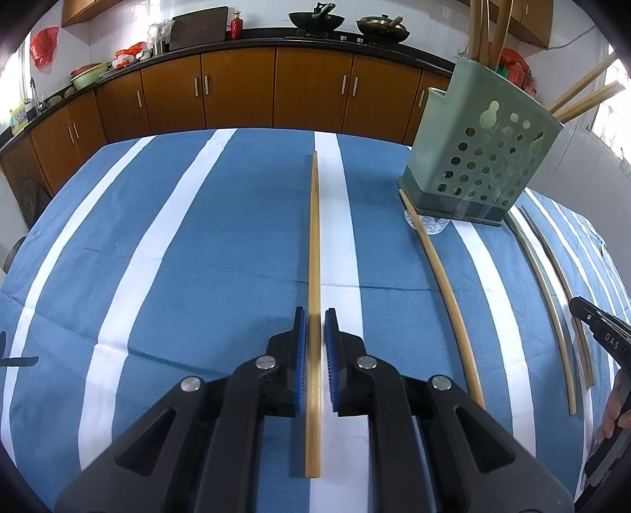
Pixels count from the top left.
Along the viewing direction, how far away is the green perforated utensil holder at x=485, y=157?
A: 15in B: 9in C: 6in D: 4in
C
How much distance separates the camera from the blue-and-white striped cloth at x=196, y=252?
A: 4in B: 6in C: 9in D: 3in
B
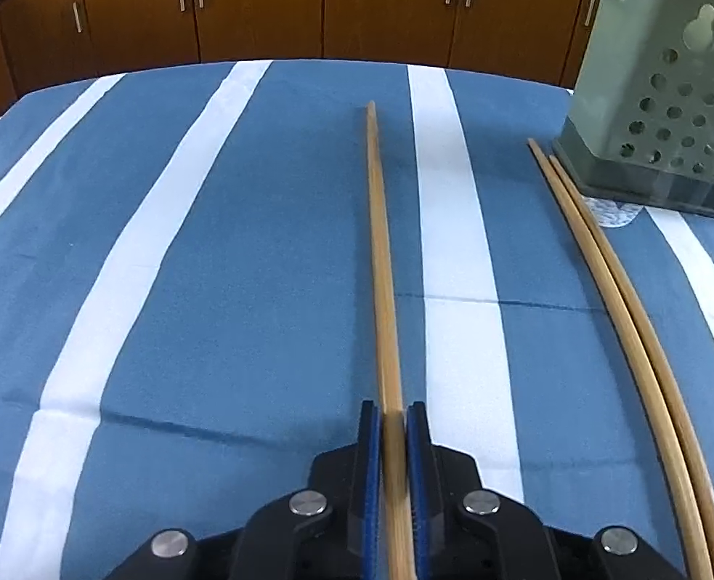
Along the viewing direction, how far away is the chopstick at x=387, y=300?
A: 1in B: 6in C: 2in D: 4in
B
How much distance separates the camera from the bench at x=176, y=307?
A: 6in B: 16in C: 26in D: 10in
A
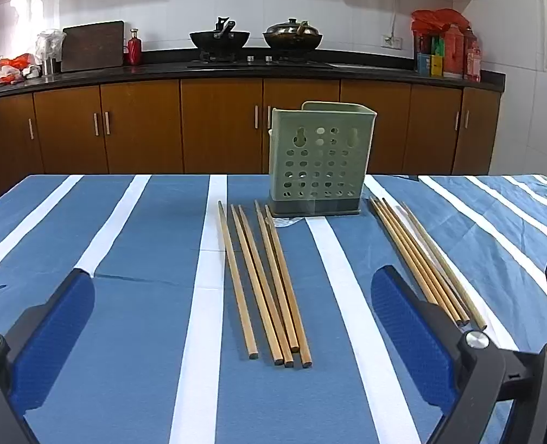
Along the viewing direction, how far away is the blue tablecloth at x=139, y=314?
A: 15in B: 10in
B
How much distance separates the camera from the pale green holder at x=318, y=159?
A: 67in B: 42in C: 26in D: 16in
D
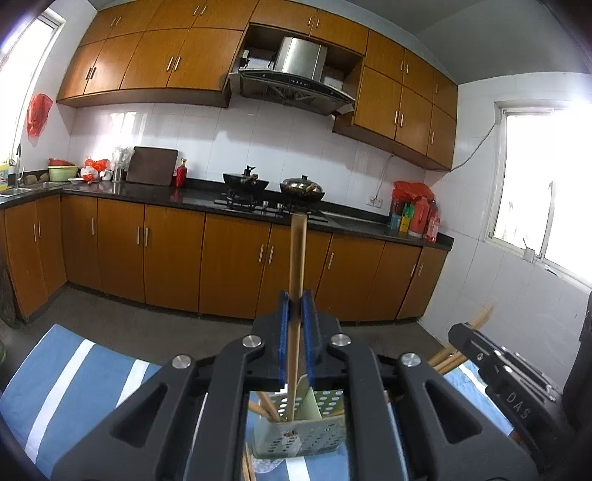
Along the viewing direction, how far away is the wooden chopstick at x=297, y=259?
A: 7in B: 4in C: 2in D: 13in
B
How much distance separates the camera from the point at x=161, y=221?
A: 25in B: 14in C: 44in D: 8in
C
